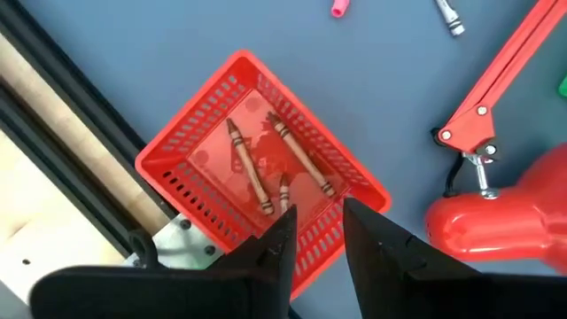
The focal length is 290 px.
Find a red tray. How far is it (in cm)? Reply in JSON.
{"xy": [191, 168], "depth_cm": 24.7}
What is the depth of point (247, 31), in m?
0.243
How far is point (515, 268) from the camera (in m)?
0.274
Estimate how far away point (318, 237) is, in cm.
23.4
